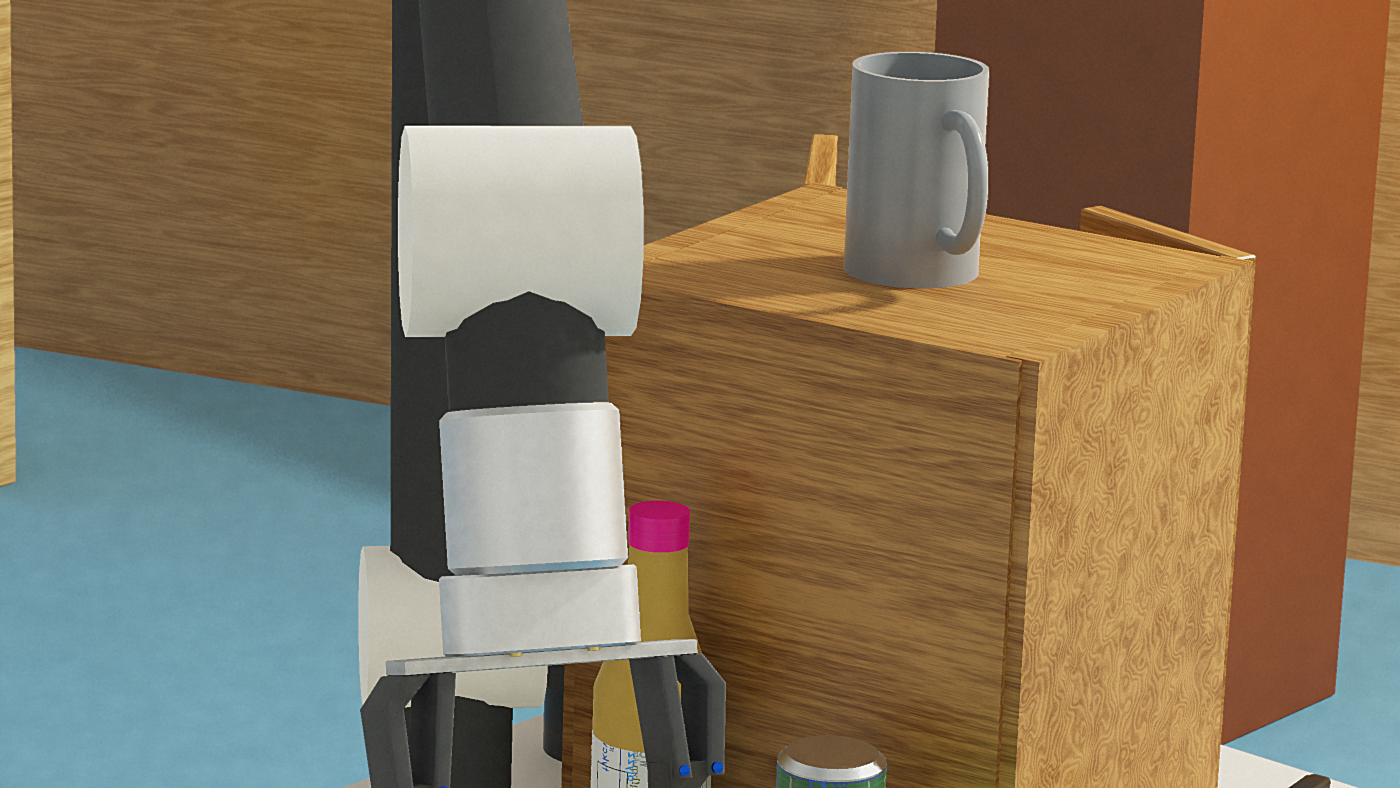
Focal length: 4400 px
In this image, the depth of the surface at column 1191, row 690 is roughly 2.31 metres.
In this image, the depth of the mug at column 916, row 169 is roughly 2.18 metres.
In this image, the depth of the surface at column 1158, row 751 is roughly 2.28 metres.
In this image, the depth of the surface at column 365, row 9 is roughly 5.52 metres.
In this image, the depth of the surface at column 669, row 584 is roughly 2.16 metres.
